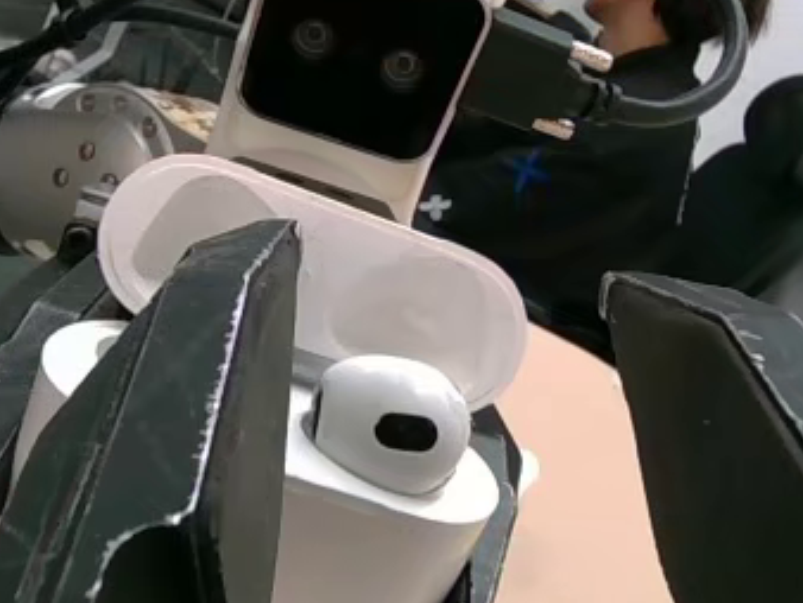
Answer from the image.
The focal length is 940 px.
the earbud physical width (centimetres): 2
